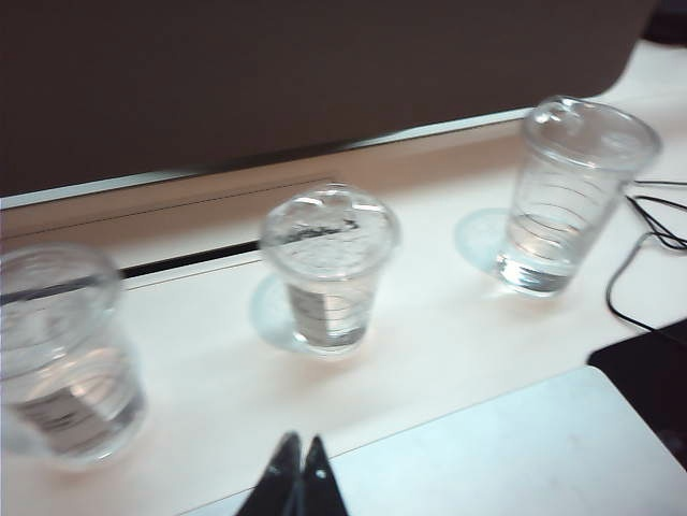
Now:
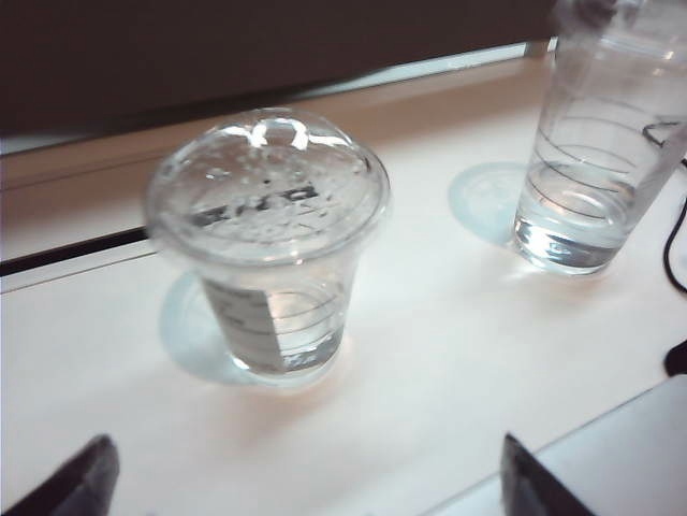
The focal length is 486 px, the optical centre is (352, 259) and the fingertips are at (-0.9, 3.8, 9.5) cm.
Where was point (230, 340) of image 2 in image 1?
[298, 322]
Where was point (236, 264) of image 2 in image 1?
[307, 278]
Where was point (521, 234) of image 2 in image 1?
[501, 265]
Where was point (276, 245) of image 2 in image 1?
[331, 269]
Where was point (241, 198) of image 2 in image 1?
[313, 240]
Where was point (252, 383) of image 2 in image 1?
[308, 352]
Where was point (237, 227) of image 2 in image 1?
[309, 257]
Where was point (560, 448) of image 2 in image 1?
[495, 402]
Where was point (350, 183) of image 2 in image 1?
[378, 233]
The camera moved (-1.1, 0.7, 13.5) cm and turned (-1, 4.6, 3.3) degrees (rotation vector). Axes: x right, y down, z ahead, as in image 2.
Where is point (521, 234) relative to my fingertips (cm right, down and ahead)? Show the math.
In image 1: (501, 265)
Lens distortion: small
With the camera's turn undone = (501, 265) rotated by (1, -4.6, -3.3) degrees = (459, 249)
Disparity in x = 459 - 521 = -62 px
Pixels from centre = 459 - 352 = 107 px
Depth = (focal length · move right - pixels from centre · move ahead) / disparity = (486 · (-1.1) - 107 · 13.5) / (-62) = (-534.6 - 1444.5) / (-62) = -1979.1 / (-62) = 31.9 cm
Right of the camera = (x - centre x) · depth / focal length = (521 - 352) · 31.9 / 486 = 11.1 cm
Down from the camera = (y - centre y) · depth / focal length = (234 - 259) · 31.9 / 486 = -1.6 cm
From the fingertips = (right, down, depth) - fingertips = (11.1, -1.6, 31.9) - (-0.9, 3.8, 9.5) = (12.0, -5.4, 22.4) cm
Would the fingertips close on that exact spot? no
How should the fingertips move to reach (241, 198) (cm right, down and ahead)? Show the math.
In image 1: (313, 240)
Lens distortion: small
With the camera's turn undone = (313, 240) rotated by (1, -4.6, -3.3) degrees = (272, 235)
Disparity in y = 235 - 198 = 37 px
Pixels from centre = 235 - 259 = -24 px
Depth = (focal length · move down - pixels from centre · move ahead) / disparity = (486 · 0.7 - (-24) · 13.5) / 37 = (340.2 - (-324)) / 37 = 664.2 / 37 = 18.0 cm
Right of the camera = (x - centre x) · depth / focal length = (241 - 352) · 18.0 / 486 = -4.1 cm
Down from the camera = (y - centre y) · depth / focal length = (198 - 259) · 18.0 / 486 = -2.3 cm
From the fingertips = (right, down, depth) - fingertips = (-4.1, -2.3, 18.0) - (-0.9, 3.8, 9.5) = (-3.2, -6.1, 8.5) cm
Would the fingertips close on that exact spot? no
